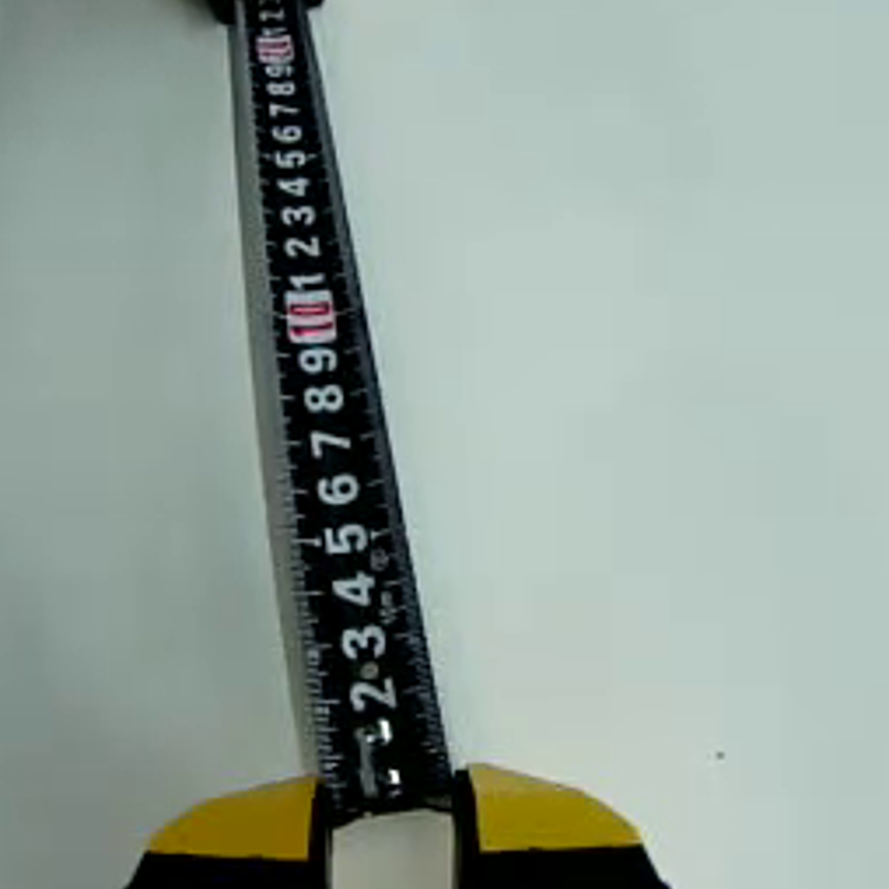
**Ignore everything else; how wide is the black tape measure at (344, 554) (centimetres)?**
Roughly 2cm.

